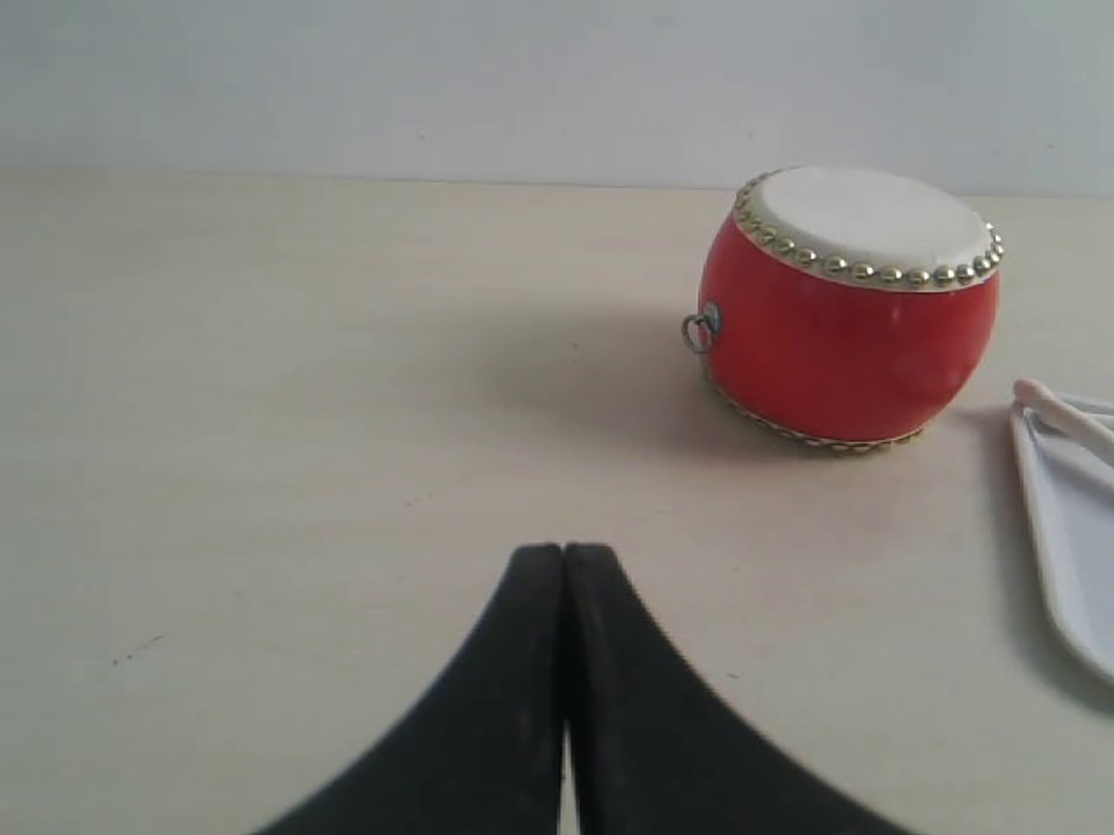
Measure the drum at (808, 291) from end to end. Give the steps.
Physical span ~ 13.3 cm
Opposite edges: (708, 254), (980, 356)
Span in pixels = sqrt((980 - 708)**2 + (356 - 254)**2) = 290 px
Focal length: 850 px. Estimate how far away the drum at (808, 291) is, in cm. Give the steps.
Distance = focal length * physical span / span in pixels = 850 * 13.3 / 290 = 39.0 cm
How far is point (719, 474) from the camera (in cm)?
40.3
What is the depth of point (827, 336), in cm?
37.7
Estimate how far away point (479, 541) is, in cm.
35.8
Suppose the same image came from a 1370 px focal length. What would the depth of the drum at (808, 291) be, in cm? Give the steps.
Distance = focal length * physical span / span in pixels = 1370 * 13.3 / 290 = 62.8 cm
